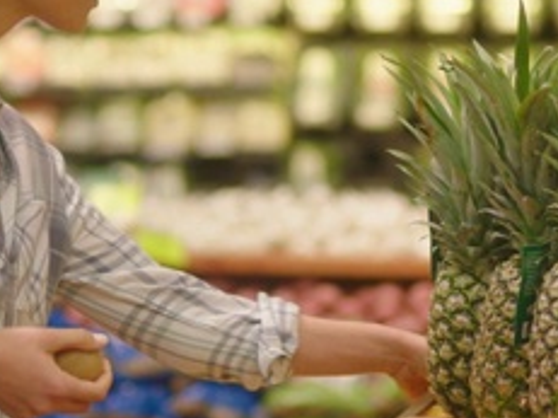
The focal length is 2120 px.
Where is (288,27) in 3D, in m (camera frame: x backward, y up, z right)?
(-8.43, 0.72, 0.04)

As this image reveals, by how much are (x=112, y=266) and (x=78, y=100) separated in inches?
211

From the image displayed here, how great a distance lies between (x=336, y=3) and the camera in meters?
8.33

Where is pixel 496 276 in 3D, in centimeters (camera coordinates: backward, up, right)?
(-300, -10, 31)

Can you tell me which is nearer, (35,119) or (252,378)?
(252,378)

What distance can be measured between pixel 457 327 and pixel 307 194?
15.9ft

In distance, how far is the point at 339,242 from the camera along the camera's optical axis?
7.38 m

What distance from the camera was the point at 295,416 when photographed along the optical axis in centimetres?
671

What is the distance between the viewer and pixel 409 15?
27.4 ft

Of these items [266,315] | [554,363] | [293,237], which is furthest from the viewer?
[293,237]

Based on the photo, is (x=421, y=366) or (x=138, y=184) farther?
(x=138, y=184)

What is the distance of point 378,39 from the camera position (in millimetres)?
8363

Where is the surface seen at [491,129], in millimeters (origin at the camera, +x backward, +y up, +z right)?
(-3101, 116, 310)

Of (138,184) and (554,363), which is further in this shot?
(138,184)

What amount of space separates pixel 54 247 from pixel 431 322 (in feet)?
1.92

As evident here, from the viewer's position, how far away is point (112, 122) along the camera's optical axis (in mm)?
8403

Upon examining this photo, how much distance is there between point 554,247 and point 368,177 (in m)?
5.35

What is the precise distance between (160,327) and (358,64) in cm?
508

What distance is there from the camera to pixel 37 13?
2.96 metres

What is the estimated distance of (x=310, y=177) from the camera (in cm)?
822

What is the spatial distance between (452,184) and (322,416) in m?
3.61

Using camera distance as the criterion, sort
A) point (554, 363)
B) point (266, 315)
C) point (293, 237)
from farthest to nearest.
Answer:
point (293, 237)
point (266, 315)
point (554, 363)

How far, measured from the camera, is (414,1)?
27.2 ft
